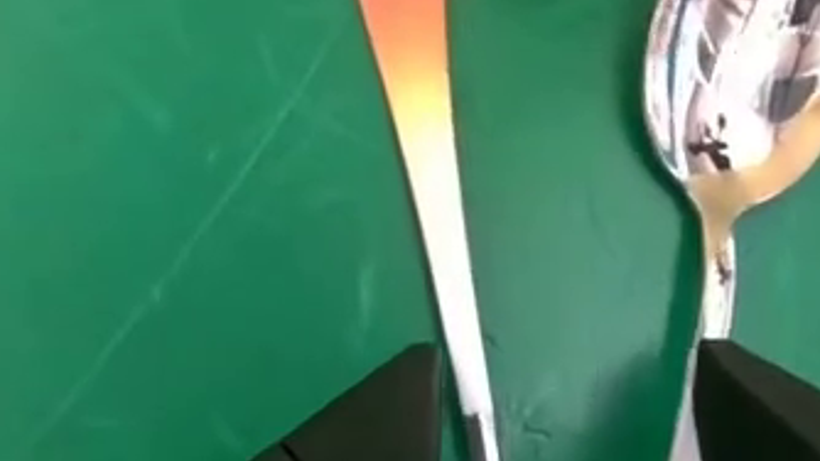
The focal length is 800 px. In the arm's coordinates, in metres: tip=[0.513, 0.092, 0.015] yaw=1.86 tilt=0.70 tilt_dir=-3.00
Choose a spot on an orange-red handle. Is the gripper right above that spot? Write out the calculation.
Orange-red handle: pixel (413, 104)
Spot straight below the gripper: (557, 389)
Error right in the picture ≈ -0.023 m
Error up in the picture ≈ 0.043 m
Picture right, in the arm's axes = (cos(yaw), sin(yaw)) = (cos(1.86), sin(1.86)) = (-0.285, 0.958)
Picture up, in the arm's axes = (-sin(yaw), cos(yaw)) = (-0.958, -0.285)
Move = error right · picture right + error up · picture up = -0.023 · (-0.285, 0.958) + 0.043 · (-0.958, -0.285) = (-0.035, -0.034) m
Target = tip + move = (0.513, 0.092) + (-0.035, -0.034) = (0.478, 0.058) m
Length of the move = √((-0.035)² + (-0.034)²) = 0.049 m
Lined up (within 0.02 m)? 0.049 ≥ 0.02, so no
